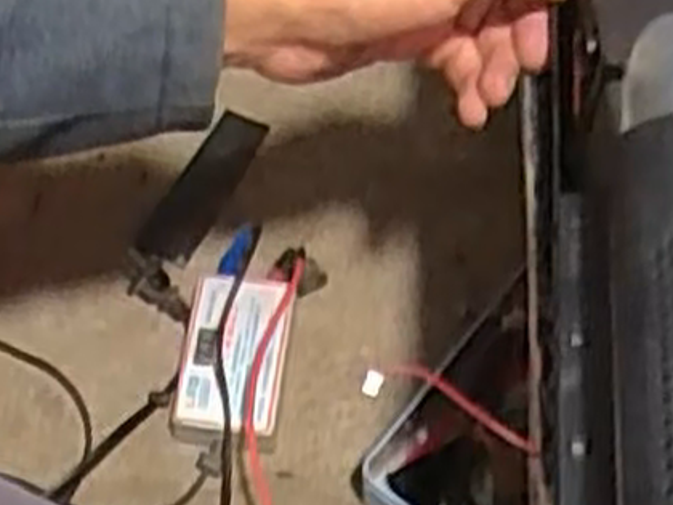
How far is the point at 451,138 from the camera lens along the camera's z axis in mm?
794

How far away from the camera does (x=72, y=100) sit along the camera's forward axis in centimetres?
43.8

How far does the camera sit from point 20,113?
1.432ft

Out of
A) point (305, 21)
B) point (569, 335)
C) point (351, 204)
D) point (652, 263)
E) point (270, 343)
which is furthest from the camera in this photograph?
point (351, 204)

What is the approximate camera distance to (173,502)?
2.343 ft

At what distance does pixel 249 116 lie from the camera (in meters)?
0.836

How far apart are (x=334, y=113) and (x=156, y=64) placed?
405 millimetres

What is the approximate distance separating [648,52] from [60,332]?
44.3 centimetres

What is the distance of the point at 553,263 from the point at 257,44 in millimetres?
132

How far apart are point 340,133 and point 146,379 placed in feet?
0.677

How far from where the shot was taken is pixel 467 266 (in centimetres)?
76.7

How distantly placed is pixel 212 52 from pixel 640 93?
145mm

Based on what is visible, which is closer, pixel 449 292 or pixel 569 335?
pixel 569 335

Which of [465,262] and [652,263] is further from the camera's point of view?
[465,262]

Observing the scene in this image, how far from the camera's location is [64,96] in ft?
1.434

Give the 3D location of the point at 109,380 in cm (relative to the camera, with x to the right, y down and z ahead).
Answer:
(-13.2, 7.5, 73.4)

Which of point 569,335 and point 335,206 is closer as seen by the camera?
point 569,335

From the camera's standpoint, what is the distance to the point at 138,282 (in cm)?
76.7

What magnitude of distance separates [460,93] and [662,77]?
11.0 centimetres

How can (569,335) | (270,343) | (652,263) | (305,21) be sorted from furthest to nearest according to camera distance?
1. (270,343)
2. (305,21)
3. (569,335)
4. (652,263)

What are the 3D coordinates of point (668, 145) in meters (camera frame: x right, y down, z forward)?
(0.095, -0.031, 0.374)

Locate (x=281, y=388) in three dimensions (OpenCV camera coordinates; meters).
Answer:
(-0.032, 0.079, 0.740)

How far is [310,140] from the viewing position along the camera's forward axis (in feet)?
2.689
